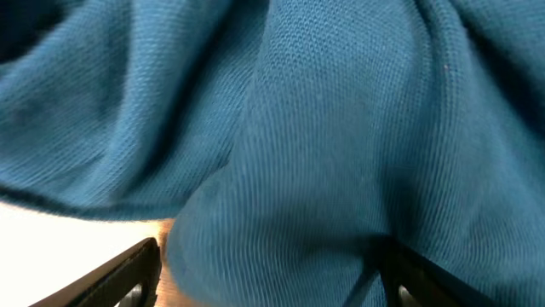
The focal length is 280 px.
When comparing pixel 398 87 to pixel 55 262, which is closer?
pixel 398 87

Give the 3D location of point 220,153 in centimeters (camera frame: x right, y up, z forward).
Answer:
(-1.5, 0.0, 8.0)

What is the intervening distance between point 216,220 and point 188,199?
16 mm

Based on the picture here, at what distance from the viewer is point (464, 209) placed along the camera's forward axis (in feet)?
0.266

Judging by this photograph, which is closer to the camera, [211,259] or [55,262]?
[211,259]

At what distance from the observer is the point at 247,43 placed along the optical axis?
83 mm

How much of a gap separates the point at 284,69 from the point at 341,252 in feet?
0.182

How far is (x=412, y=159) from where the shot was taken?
77mm

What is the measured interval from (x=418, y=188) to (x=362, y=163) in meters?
0.018

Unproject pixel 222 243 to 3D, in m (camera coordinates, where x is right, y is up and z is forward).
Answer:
(-0.013, -0.023, 0.071)

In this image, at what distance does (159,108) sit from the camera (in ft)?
0.240

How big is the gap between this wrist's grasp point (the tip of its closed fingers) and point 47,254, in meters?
0.080

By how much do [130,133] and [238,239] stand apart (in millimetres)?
39

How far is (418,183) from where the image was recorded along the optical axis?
0.255 feet

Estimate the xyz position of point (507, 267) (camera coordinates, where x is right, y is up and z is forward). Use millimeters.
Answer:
(74, -36, 87)

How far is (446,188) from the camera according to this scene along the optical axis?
0.257ft

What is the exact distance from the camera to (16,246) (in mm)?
96

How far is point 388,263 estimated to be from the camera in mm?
88

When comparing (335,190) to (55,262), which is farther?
(55,262)

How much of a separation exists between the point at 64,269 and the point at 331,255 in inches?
3.73

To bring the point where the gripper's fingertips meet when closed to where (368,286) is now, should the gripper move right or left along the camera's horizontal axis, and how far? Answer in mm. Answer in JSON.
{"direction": "right", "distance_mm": 33}

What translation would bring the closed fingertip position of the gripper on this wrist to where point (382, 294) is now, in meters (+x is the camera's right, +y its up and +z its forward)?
(0.039, -0.015, 0.000)

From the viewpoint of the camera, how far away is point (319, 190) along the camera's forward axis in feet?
0.242
